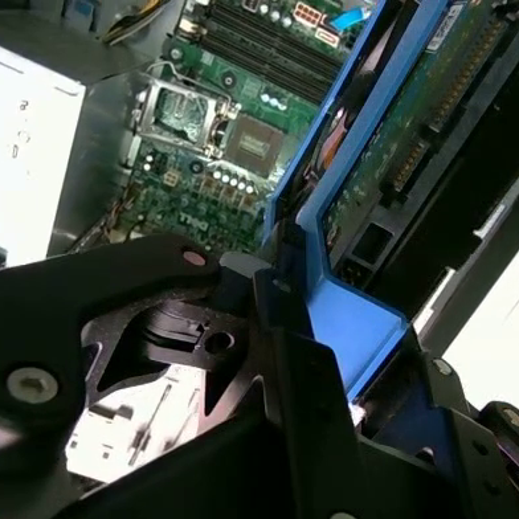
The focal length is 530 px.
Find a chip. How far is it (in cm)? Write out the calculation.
Location: (254, 142)
Edge pixels: (230, 135), (278, 156)
Apparent span = √((278 − 230)² + (156 − 135)²) = 52 px
True span ≈ 4.2 cm
Distance from the camera = focal length × true span ÷ apparent span = 530 × 4.2 ÷ 52 = 42.8 cm
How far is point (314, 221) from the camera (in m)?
0.152
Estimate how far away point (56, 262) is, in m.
0.089
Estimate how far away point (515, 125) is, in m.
0.116
